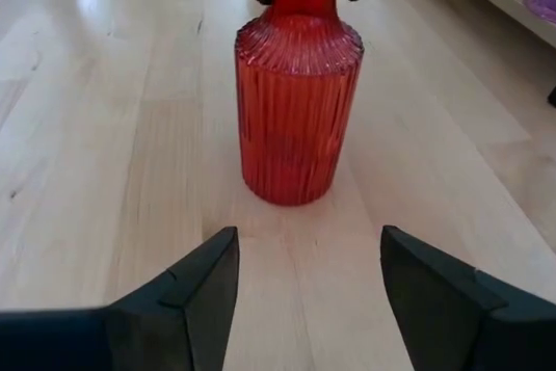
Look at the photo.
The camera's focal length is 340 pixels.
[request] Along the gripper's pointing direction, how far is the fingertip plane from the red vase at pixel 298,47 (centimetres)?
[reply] 5.9cm.
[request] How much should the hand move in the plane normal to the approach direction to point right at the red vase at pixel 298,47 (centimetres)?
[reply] Left by 0.2cm, up by 6.1cm.
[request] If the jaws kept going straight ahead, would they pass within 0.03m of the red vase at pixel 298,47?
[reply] No.
